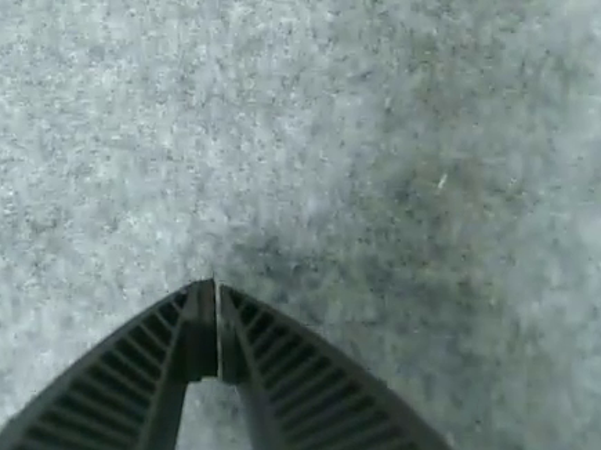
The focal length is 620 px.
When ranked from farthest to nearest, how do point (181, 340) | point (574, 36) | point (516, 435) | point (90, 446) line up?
point (574, 36) → point (516, 435) → point (181, 340) → point (90, 446)

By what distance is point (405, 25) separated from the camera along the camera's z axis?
16.8 cm

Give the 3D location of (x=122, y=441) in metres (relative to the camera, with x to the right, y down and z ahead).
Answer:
(-0.025, 0.030, 0.087)

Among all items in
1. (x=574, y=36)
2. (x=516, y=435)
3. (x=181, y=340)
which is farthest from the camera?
(x=574, y=36)

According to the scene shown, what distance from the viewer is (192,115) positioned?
0.161 m

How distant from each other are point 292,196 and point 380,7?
0.058 meters

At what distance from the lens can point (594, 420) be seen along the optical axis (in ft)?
0.496

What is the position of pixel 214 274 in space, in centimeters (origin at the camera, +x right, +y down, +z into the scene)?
(-2.1, 1.2, 15.3)

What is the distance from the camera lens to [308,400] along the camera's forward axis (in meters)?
0.098

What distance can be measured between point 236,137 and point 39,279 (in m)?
0.061

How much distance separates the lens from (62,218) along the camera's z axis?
154 millimetres

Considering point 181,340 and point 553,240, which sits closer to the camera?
point 181,340

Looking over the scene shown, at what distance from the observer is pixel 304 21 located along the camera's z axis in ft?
0.549

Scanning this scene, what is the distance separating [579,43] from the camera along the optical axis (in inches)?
6.67

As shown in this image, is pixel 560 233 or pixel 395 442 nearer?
pixel 395 442

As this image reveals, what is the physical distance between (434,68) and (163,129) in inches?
2.88

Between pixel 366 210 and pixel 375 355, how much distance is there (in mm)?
35

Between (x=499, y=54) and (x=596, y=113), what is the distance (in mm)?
29

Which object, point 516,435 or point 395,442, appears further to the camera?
point 516,435

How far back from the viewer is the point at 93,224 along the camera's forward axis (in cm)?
15.4

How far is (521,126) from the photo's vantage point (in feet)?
0.538

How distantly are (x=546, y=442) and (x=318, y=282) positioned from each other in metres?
0.062

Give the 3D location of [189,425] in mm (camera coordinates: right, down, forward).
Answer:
(-26, 47, 146)
